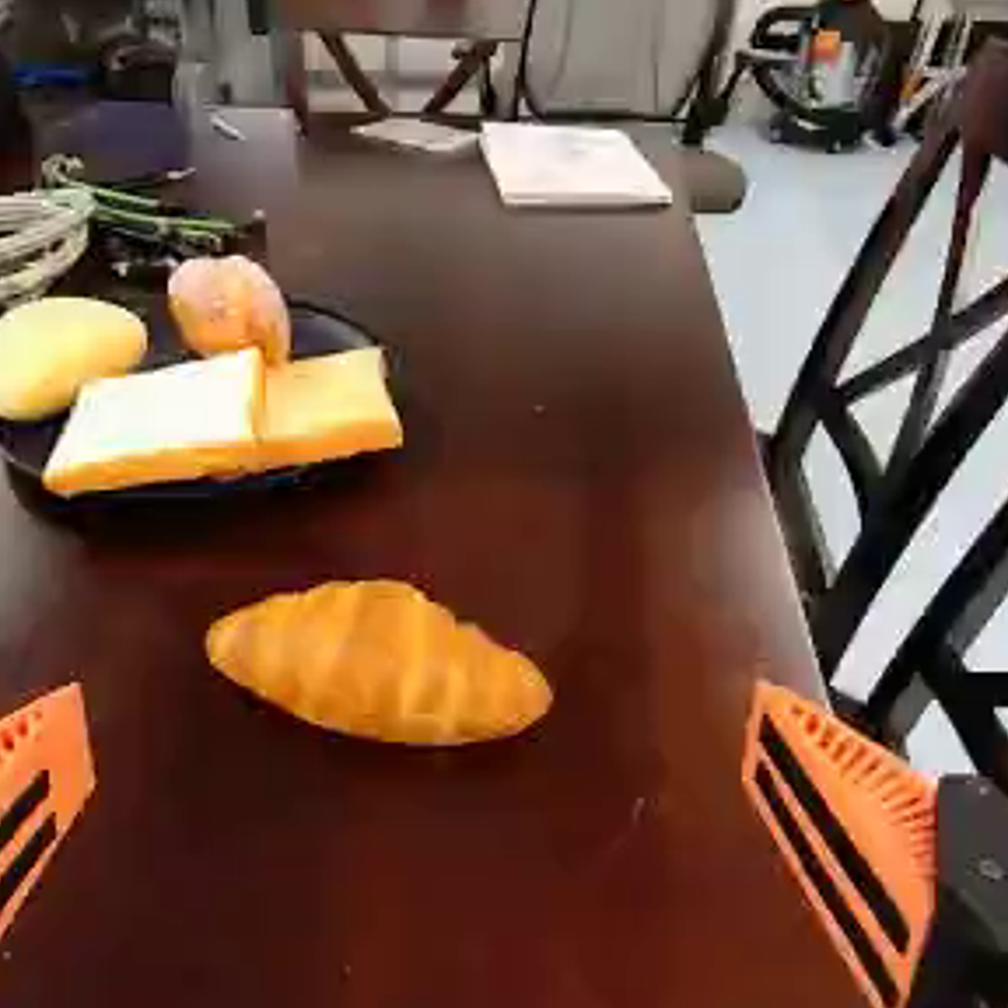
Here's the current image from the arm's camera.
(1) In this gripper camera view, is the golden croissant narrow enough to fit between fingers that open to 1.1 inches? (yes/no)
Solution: No
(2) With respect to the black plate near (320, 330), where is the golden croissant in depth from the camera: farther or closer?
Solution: closer
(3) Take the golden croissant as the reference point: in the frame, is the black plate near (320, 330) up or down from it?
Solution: up
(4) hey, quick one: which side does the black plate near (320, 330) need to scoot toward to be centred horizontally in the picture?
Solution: right
